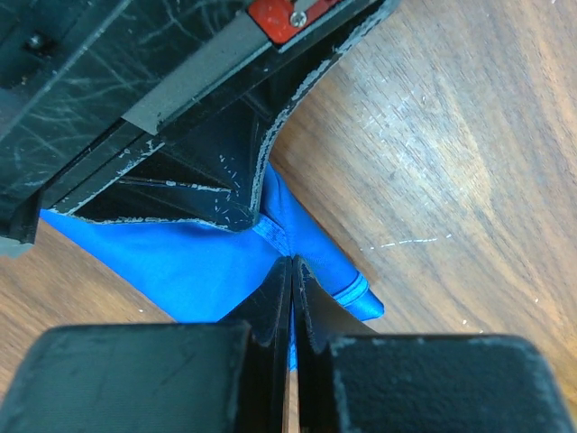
<question>What depth does the camera see pixel column 45, row 207 at?</question>
<answer>9.0 centimetres</answer>
<question>Let me know the depth of pixel column 375, row 54.</question>
<answer>14.6 centimetres</answer>
<question>What's the distance to pixel column 37, row 378 from the camera position?</question>
<answer>3.1 centimetres</answer>
<question>Could you estimate how far pixel column 382, row 310 is from the camera?</question>
<answer>17.5 centimetres</answer>
<question>Is pixel column 198, row 153 farther from the camera than pixel column 114, row 396, or is it the other way around?</question>
<answer>Pixel column 198, row 153</answer>
<question>Distance from camera to pixel column 190, row 163: does it exceed 4.8 centimetres? Write 1 for yes and 0 for no.</question>
<answer>1</answer>
